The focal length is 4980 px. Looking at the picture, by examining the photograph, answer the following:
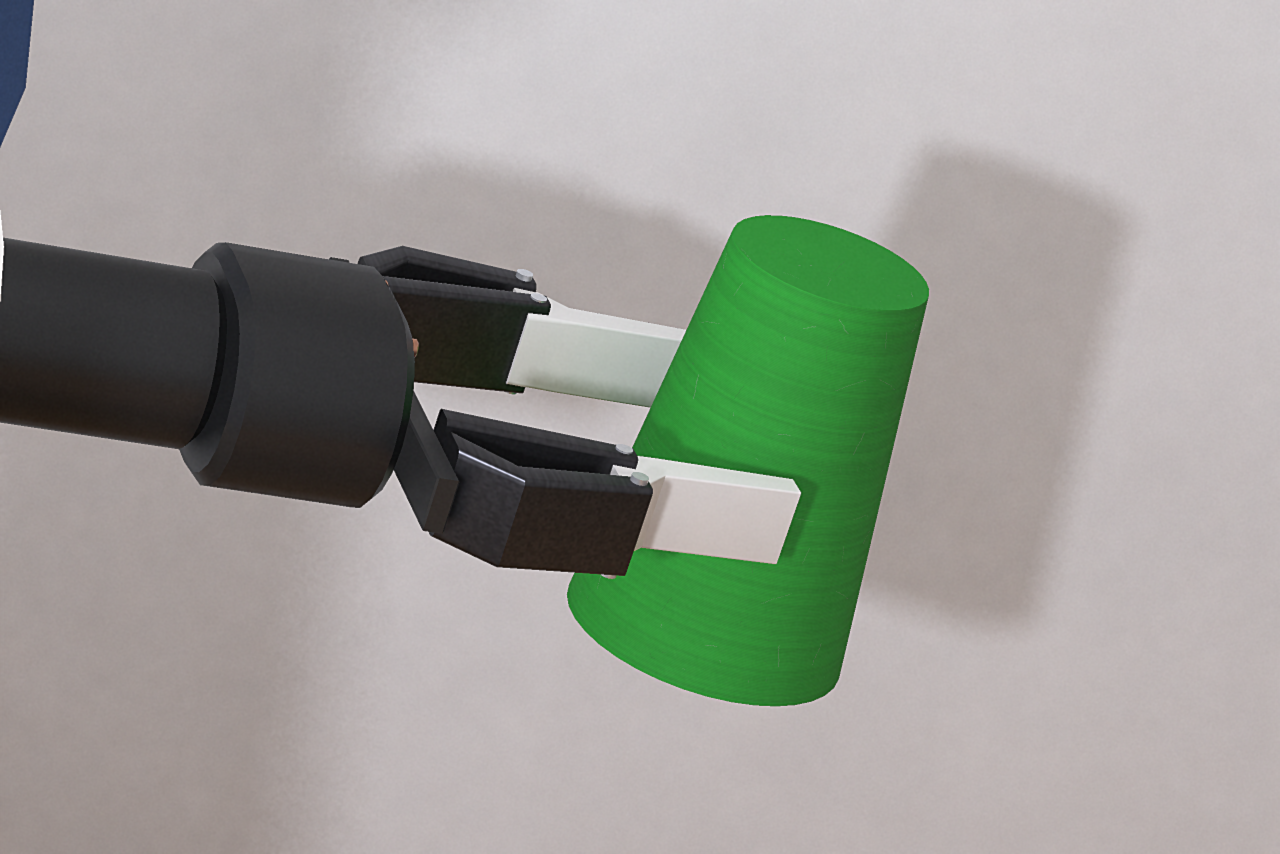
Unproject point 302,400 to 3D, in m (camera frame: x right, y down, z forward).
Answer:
(-0.084, -0.007, 1.233)

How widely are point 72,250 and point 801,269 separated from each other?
188 millimetres

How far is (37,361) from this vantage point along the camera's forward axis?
122.2 centimetres

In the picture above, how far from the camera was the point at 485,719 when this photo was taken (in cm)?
158.8

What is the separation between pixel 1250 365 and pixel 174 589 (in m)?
0.344

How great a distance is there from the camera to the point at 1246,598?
1.577 metres

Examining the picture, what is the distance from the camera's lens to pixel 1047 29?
1501 millimetres

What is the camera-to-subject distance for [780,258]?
1287mm

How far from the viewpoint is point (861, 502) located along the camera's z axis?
1301mm

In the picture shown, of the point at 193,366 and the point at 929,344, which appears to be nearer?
the point at 193,366

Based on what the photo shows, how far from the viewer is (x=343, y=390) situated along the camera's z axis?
1237 millimetres

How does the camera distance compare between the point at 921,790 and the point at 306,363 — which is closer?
the point at 306,363

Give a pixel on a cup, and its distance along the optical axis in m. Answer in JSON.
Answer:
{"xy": [781, 406], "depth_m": 1.280}

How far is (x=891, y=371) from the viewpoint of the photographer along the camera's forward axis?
1.287 meters

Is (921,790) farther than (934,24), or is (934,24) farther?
(921,790)

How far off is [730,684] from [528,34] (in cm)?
27.5

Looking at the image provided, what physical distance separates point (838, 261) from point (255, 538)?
32.4 centimetres

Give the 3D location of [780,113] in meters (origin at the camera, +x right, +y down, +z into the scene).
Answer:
(0.043, -0.095, 1.510)
